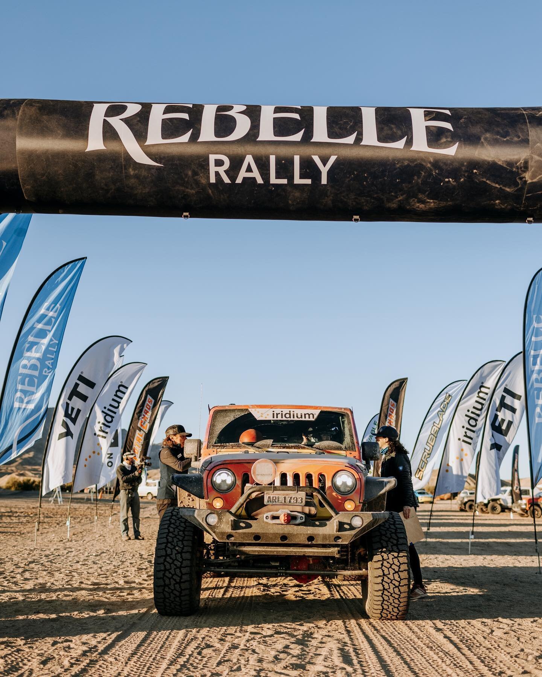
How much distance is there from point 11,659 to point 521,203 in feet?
16.1

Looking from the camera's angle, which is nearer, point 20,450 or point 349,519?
point 349,519

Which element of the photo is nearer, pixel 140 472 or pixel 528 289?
pixel 528 289

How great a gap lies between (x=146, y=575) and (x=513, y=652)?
5345 millimetres

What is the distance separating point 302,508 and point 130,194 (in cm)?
296

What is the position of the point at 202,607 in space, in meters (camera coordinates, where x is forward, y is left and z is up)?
(6.75, 0.67, -2.63)

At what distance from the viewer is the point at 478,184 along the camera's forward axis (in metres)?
5.24

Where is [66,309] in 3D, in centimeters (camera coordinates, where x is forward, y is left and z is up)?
(1219, 359, 51)

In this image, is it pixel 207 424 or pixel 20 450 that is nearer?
pixel 207 424

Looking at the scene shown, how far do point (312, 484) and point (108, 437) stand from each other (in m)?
14.0

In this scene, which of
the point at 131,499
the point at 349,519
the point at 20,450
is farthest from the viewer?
the point at 131,499

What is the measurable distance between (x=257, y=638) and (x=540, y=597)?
4132 millimetres

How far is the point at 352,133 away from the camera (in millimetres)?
5234

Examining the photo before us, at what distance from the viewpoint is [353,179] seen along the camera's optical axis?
5.21 meters

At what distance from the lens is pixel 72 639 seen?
536 centimetres

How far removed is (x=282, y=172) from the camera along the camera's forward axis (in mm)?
5184

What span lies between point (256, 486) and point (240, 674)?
1775 millimetres

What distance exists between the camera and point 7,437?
10117 mm

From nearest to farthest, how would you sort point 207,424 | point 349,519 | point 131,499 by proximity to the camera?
point 349,519 < point 207,424 < point 131,499

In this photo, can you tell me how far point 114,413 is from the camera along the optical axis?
20.2 metres

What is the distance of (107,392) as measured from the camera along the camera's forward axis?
20484mm

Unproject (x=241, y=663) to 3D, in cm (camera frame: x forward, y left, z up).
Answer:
(470, 20, -220)

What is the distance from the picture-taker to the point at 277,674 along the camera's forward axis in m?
4.45
